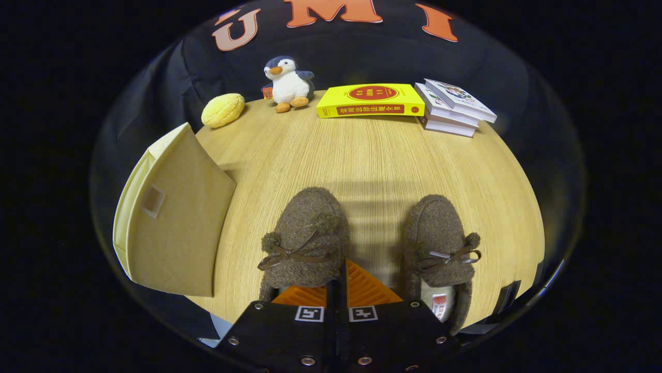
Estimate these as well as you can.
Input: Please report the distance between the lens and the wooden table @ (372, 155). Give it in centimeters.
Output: 30.6
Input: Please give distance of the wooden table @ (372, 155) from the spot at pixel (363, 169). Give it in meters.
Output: 0.042
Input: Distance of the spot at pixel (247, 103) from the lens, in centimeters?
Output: 56.0
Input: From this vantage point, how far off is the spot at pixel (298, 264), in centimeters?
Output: 10.8
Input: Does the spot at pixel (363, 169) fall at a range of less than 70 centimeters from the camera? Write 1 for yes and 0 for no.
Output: 1
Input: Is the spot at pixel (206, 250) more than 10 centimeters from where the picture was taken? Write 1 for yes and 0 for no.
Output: 1
